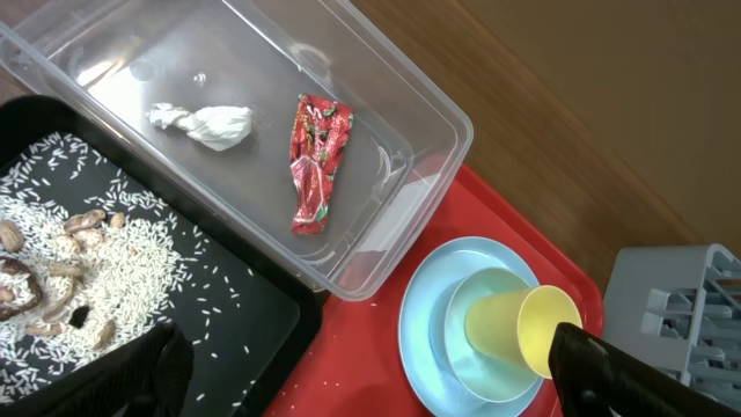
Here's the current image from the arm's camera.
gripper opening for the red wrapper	0.041 metres
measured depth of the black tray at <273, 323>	0.319 metres
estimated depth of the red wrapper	0.361 metres
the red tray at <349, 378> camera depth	0.334 metres
